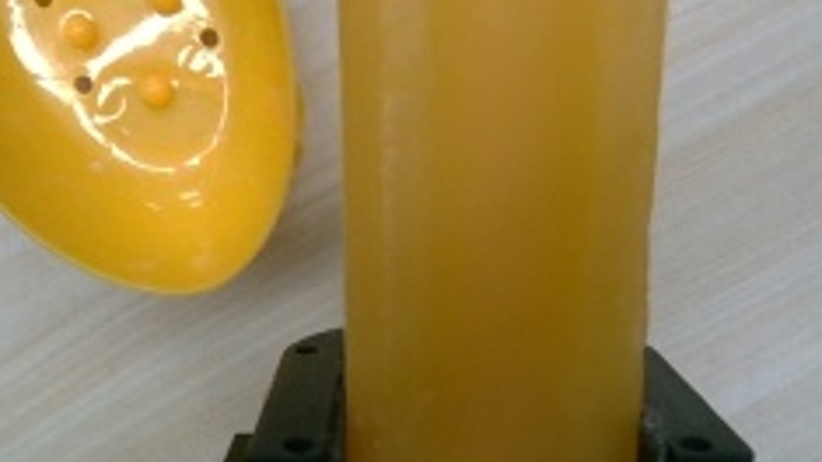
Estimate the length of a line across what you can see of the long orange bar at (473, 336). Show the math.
True size ~ 3.1 cm
Endpoints: (348, 336), (641, 336)
Size in pixels = 641 - 348 = 293 px
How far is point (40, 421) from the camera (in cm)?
21.6
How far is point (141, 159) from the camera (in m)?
0.18
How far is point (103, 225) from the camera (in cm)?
16.3
